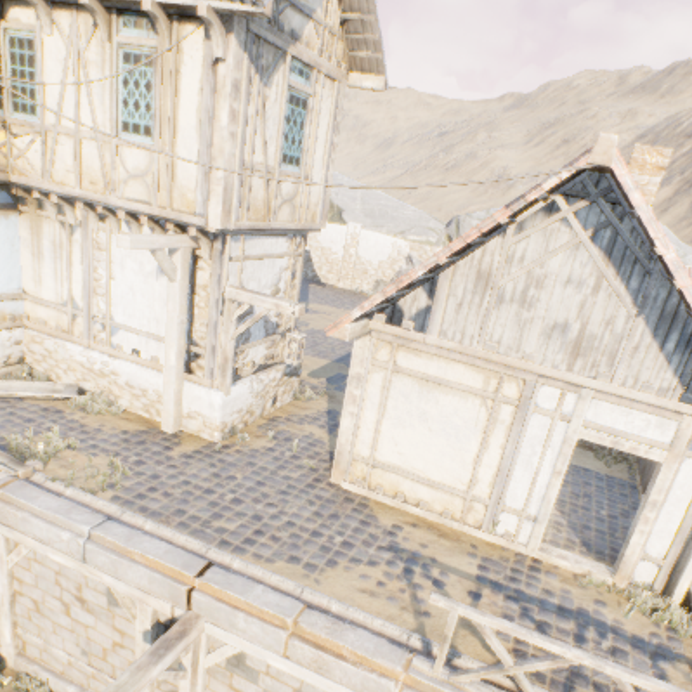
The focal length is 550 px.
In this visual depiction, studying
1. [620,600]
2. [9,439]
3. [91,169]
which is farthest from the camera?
[91,169]

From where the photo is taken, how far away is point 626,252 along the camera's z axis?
7363 mm

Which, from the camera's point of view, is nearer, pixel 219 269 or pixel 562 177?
pixel 562 177

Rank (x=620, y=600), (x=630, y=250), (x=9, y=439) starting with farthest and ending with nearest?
(x=9, y=439), (x=620, y=600), (x=630, y=250)

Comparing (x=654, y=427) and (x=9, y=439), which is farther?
(x=9, y=439)

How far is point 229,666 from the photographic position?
22.7 ft

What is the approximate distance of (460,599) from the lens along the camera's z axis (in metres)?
7.38

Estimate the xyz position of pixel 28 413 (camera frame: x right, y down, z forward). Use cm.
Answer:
(-604, 136, 1073)

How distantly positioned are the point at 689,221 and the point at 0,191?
184 ft

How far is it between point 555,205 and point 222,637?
7.14 metres

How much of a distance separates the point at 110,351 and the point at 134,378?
0.87 m

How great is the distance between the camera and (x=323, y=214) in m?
12.9

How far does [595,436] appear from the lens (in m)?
7.97

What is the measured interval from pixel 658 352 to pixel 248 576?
20.6 ft

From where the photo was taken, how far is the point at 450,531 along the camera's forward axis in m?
9.00

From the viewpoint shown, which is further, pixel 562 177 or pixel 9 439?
pixel 9 439

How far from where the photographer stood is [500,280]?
806 cm

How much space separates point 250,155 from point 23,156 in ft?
14.3

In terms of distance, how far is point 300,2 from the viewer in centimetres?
1039

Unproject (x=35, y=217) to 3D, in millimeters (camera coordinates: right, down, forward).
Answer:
(-6200, -2472, 11778)

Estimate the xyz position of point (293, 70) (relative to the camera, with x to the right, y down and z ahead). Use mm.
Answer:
(-883, -4724, 10458)

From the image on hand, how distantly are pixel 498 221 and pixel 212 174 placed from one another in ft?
15.6

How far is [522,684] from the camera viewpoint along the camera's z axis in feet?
17.8
